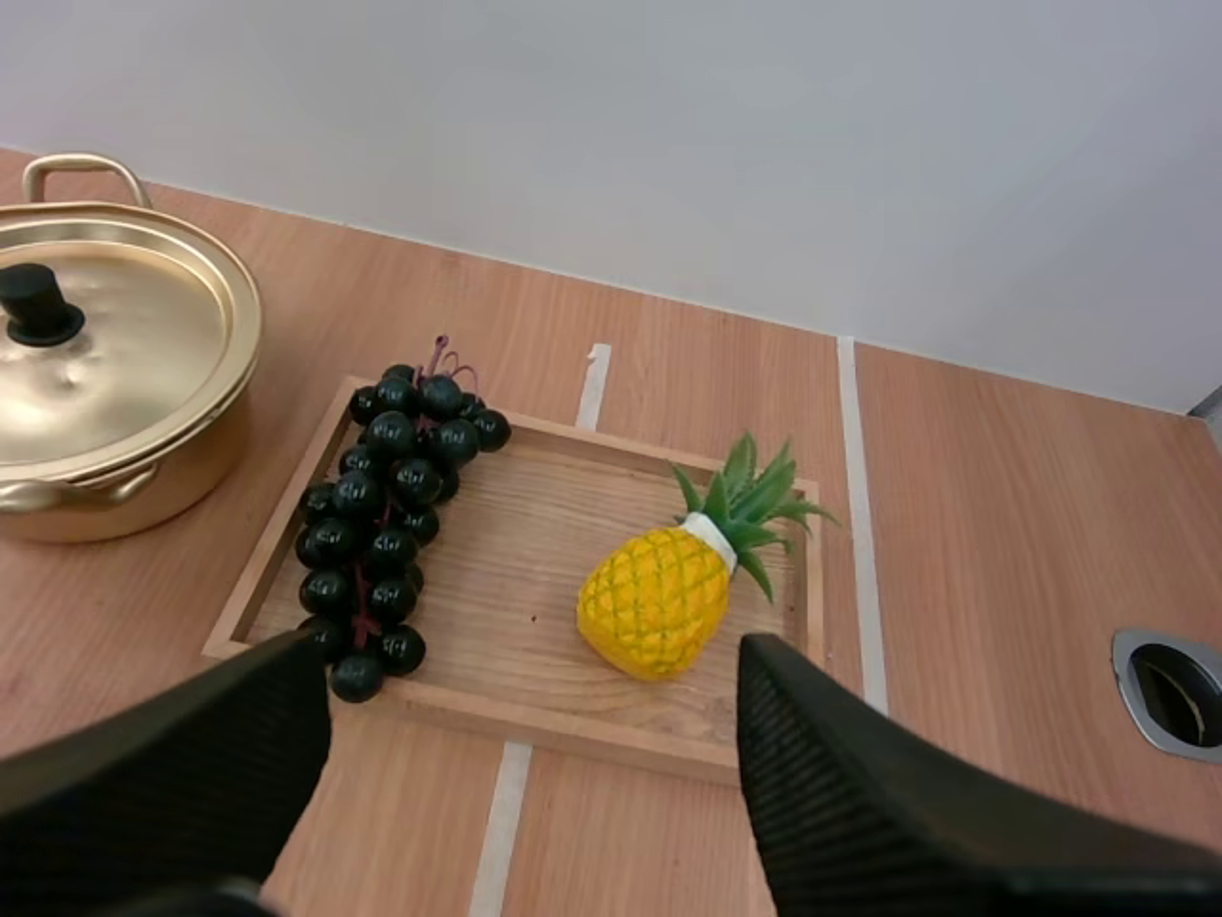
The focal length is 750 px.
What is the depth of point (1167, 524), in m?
0.466
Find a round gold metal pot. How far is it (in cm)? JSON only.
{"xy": [128, 335], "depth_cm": 32.3}
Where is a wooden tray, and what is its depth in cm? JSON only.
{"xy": [541, 507], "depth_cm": 38.5}
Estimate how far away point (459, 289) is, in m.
0.487
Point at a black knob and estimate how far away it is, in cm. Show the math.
Pixel: (44, 319)
Opposite edges: (42, 266), (42, 346)
Apparent size = 346 - 266 = 80 px
True size ≈ 3.3 cm
Distance from the camera = focal length × true size / apparent size = 750 × 3.3 / 80 = 30.9 cm
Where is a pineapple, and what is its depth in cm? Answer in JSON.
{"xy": [655, 600], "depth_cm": 30.0}
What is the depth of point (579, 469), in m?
0.404
